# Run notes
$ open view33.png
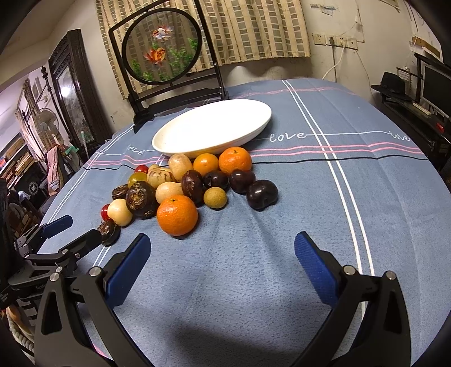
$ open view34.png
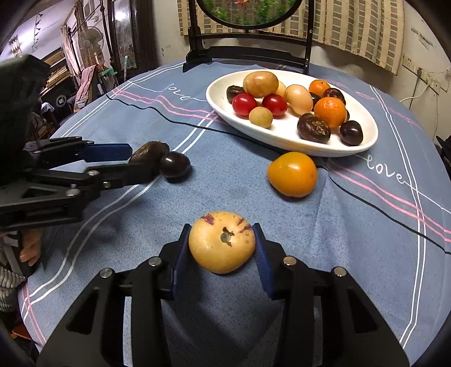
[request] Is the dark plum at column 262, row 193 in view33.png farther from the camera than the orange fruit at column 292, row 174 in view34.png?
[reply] yes
